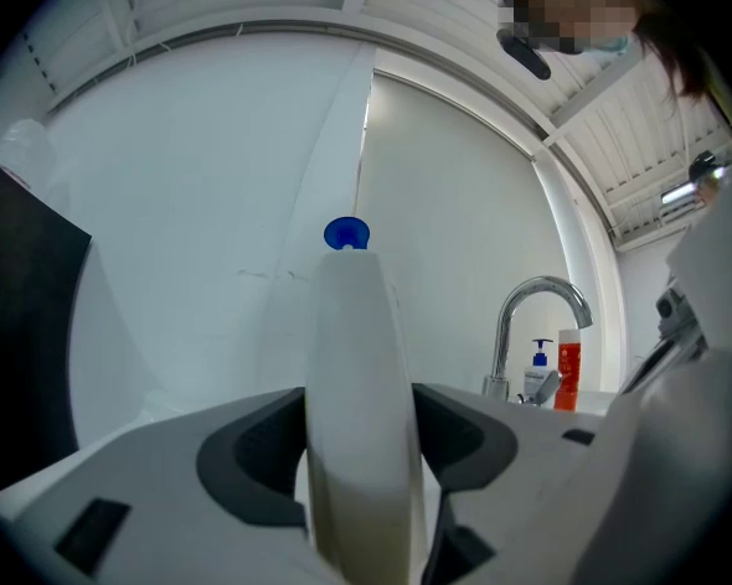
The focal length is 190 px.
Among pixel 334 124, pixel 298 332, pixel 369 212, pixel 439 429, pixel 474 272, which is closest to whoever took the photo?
pixel 439 429

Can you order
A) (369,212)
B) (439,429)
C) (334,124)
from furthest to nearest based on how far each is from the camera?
(369,212) → (334,124) → (439,429)

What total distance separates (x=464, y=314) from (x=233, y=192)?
0.617m

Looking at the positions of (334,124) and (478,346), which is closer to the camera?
(334,124)

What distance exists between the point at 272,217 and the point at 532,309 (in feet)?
3.102

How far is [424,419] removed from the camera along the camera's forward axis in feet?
0.288

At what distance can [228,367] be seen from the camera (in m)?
0.200

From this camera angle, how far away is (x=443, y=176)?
0.634m

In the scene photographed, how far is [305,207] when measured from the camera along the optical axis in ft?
0.905

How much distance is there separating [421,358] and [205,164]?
24.84 inches

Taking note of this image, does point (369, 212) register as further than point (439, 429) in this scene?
Yes

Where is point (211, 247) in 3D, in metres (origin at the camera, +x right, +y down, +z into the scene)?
(-0.227, -0.068, 0.224)

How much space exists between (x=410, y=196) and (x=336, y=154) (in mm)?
307

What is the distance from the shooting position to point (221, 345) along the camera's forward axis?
20.3cm

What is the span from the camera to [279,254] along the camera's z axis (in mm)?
252

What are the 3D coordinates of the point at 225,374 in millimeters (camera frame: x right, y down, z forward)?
(-183, 108, 196)

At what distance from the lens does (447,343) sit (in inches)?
18.72

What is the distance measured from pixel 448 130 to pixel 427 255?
84.1 centimetres

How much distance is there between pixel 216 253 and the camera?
0.225 m

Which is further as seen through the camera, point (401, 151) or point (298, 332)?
point (401, 151)

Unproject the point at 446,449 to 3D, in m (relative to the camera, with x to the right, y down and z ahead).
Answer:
(0.039, 0.076, 0.071)

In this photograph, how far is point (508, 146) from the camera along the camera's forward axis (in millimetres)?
1046

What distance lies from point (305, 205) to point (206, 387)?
30.5 cm
